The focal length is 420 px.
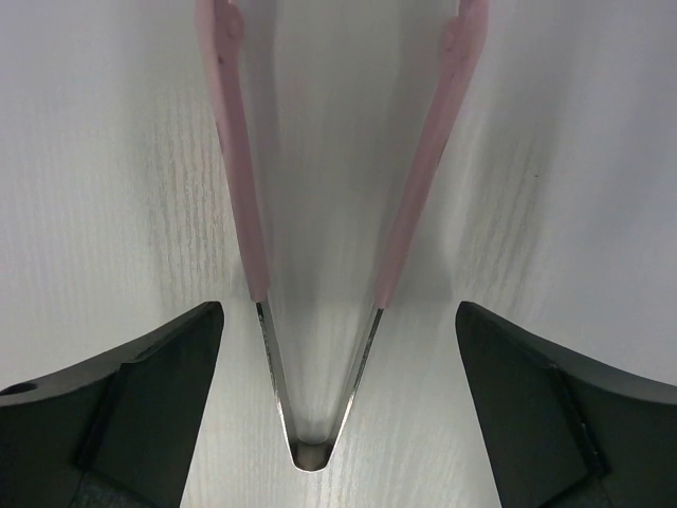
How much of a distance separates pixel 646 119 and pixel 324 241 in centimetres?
11.4

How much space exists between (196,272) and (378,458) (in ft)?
0.38

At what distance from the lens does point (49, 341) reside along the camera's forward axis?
0.17 m

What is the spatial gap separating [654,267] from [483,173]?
0.07 meters

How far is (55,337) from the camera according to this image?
0.554 feet

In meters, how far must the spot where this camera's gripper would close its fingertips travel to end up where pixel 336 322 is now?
0.01

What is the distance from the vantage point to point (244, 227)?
147mm

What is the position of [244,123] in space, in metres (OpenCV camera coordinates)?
(-0.032, -0.045, 0.137)

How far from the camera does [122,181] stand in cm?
14.5

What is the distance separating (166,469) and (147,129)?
0.345 feet

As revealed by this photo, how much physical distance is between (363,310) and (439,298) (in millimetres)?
29

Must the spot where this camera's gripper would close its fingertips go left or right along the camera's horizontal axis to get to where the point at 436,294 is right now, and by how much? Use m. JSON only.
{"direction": "right", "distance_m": 0.037}

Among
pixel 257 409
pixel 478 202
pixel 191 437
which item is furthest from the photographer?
pixel 257 409

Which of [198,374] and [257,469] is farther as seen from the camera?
[257,469]

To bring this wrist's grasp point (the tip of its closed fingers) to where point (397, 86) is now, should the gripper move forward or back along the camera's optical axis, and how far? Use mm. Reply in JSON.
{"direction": "back", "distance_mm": 18}

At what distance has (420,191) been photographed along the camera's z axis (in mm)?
143

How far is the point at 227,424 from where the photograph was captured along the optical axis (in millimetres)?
182

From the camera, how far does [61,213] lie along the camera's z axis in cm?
15.0

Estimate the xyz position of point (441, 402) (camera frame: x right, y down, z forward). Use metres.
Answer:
(0.042, 0.061, 0.175)

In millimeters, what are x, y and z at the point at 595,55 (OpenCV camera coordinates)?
(78, -63, 126)

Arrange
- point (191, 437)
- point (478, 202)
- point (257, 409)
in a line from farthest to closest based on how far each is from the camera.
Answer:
1. point (257, 409)
2. point (478, 202)
3. point (191, 437)

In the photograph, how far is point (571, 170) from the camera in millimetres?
139

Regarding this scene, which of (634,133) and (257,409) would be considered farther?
(257,409)

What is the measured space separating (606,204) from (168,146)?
0.15 metres

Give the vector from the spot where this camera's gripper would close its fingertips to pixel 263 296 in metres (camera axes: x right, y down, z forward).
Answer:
(-0.028, -0.005, 0.008)

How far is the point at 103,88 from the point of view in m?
0.13

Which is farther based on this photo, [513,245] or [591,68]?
[513,245]
